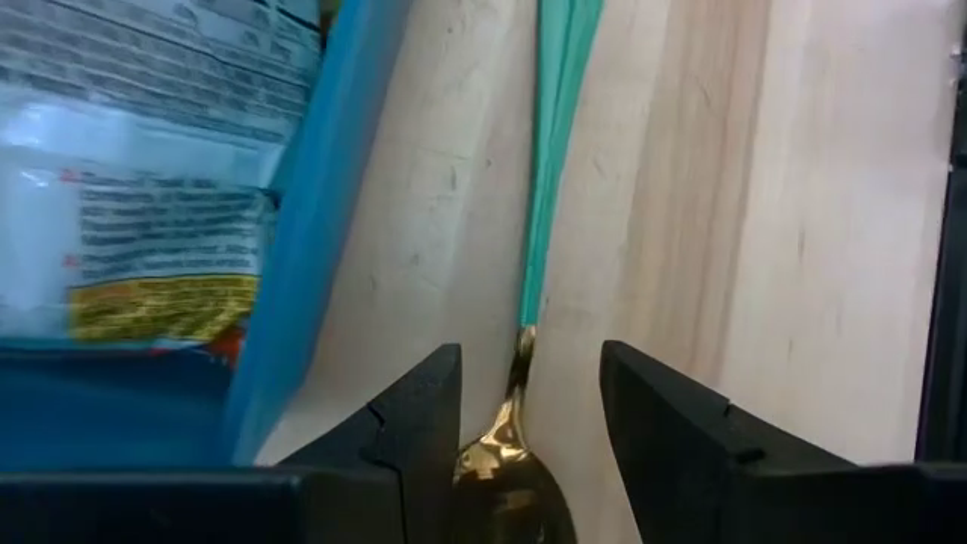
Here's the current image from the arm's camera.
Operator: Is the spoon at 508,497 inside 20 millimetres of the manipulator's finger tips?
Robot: nope
